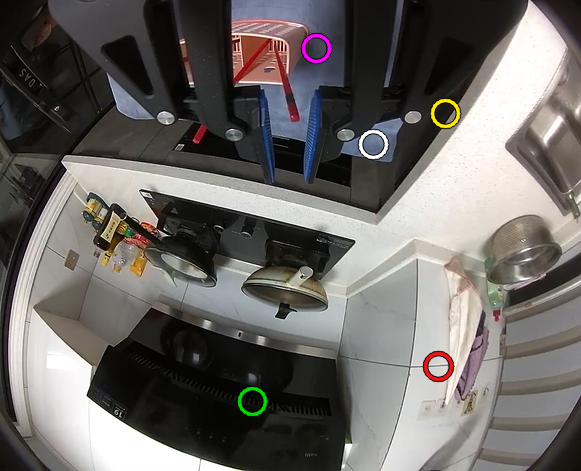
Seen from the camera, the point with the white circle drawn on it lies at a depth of forty-one centimetres.
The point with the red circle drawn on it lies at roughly forty-two centimetres from the camera.
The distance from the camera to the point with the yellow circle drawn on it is thirty centimetres.
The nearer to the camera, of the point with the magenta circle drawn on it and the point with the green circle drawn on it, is the point with the magenta circle drawn on it.
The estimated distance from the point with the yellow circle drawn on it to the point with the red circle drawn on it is sixty centimetres.
